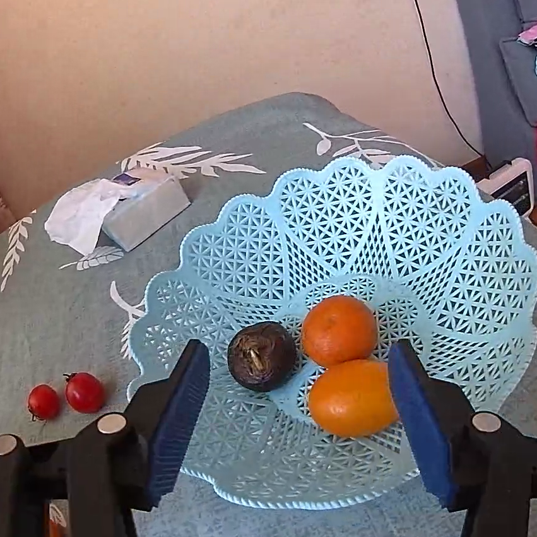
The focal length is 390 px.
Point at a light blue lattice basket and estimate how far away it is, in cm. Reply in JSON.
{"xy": [363, 215], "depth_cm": 26.1}
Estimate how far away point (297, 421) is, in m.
0.194
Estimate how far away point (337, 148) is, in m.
0.412
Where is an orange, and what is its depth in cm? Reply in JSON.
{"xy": [351, 398], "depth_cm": 16.1}
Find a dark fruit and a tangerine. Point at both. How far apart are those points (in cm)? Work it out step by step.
Dark fruit: at (262, 355), depth ≈ 20.4 cm
Tangerine: at (339, 330), depth ≈ 18.9 cm
Gap across the image ≈ 4.3 cm
Depth gap = 20.4 − 18.9 = 1.5 cm
Distance = √(gap across the image² + depth gap²) = √(4.3² + 1.5²) = 4.6 cm
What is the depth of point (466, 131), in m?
1.434
